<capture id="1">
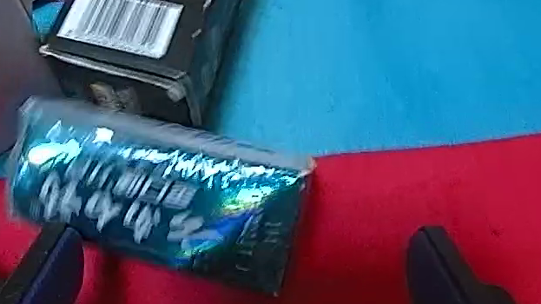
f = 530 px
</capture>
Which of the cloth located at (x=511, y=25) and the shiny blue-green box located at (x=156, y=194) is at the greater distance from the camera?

cloth

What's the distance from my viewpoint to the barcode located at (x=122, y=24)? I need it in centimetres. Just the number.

12.6

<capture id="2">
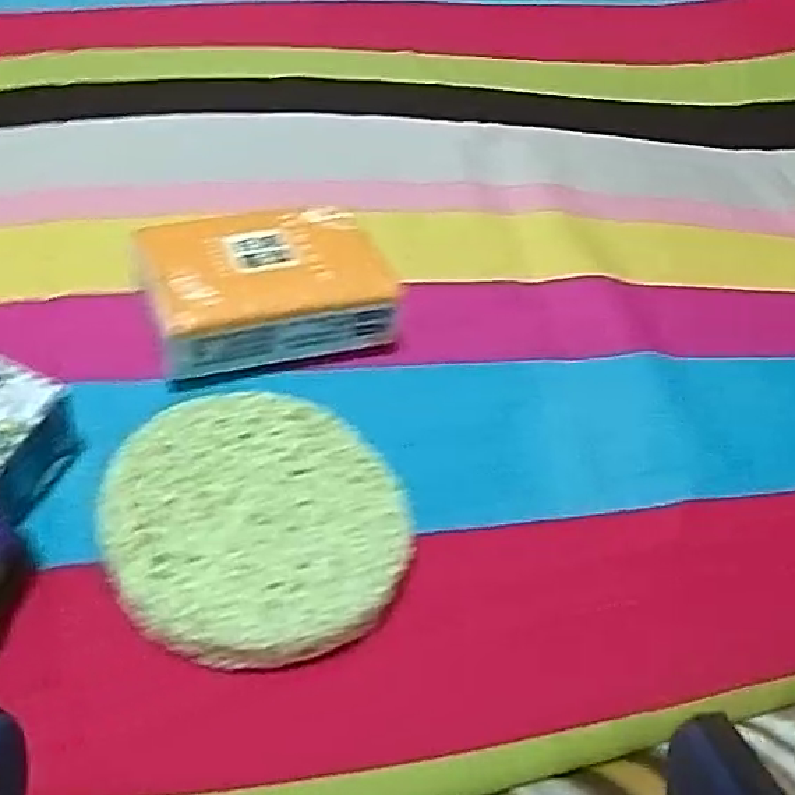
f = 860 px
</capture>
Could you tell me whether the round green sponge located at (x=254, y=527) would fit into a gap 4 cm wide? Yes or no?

no

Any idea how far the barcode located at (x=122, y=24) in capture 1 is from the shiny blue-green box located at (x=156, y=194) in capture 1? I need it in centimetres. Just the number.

4.1

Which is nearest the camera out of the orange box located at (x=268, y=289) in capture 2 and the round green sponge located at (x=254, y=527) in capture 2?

round green sponge

